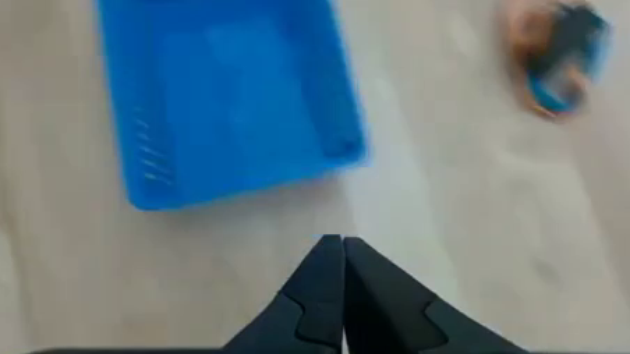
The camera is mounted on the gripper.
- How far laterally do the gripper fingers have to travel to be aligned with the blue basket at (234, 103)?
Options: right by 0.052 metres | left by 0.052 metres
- left by 0.052 metres
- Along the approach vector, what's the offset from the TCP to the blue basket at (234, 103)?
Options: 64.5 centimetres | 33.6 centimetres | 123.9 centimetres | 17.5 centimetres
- 17.5 centimetres
